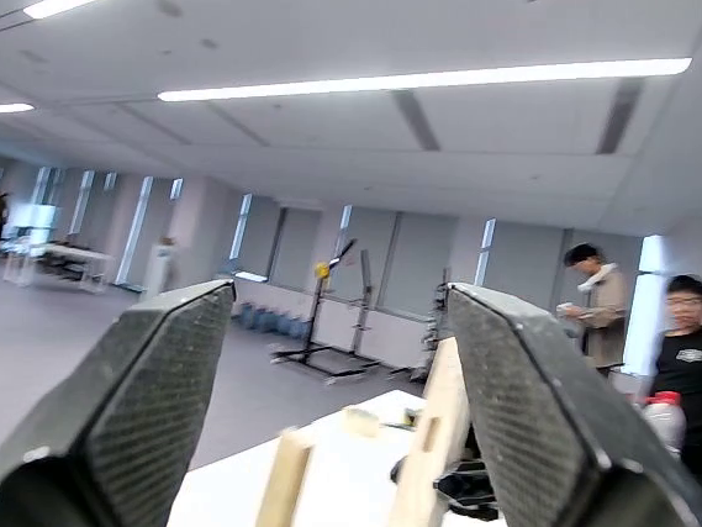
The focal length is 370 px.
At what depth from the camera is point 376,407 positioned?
4.069ft

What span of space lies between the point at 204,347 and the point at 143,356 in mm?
22

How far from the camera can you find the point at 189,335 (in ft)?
0.242

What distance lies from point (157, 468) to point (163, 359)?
18 millimetres

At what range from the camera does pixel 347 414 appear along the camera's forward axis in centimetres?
101.6

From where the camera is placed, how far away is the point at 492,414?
72mm

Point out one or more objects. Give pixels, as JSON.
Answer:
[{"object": "white table", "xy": [232, 502]}]

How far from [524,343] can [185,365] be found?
6.3cm

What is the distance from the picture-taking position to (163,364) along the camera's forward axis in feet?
0.213

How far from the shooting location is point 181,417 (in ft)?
0.234

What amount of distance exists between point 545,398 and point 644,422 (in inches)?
0.56

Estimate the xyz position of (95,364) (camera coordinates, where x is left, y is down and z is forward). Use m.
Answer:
(0.040, 0.016, 0.058)

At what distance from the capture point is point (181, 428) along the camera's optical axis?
2.80 inches

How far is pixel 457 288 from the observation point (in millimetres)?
91

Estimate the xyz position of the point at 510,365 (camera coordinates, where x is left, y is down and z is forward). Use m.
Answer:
(-0.028, 0.018, 0.066)
